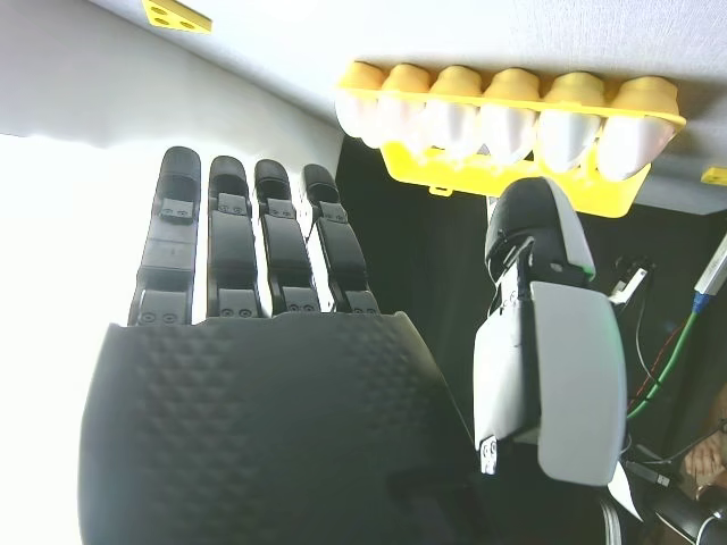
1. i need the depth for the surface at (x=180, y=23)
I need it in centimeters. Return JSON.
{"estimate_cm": 31.1}
